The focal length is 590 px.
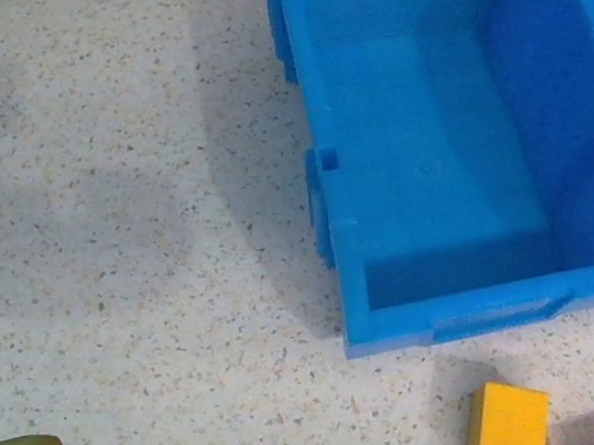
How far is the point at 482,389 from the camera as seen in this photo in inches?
11.21

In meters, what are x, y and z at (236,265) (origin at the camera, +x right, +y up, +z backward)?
(-0.035, -0.025, -0.351)

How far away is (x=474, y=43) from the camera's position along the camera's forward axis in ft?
1.320

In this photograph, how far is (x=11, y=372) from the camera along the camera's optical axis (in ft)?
1.087

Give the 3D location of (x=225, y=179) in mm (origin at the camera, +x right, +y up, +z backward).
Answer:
(-43, 26, -376)

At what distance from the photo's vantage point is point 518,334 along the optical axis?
1.057 ft

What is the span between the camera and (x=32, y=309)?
1.137 feet

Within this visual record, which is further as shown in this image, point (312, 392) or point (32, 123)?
point (32, 123)

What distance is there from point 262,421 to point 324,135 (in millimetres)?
156

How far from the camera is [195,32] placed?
1.408 feet

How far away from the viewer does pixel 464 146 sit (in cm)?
37.0

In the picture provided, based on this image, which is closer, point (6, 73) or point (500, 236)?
point (500, 236)

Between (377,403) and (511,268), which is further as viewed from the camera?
(511,268)

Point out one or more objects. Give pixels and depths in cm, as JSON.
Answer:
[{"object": "blue tray", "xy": [474, 312], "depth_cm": 27.3}]

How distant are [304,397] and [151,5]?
0.300m

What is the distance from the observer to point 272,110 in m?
0.397

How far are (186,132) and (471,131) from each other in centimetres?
18.4

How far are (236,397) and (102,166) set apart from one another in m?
0.170
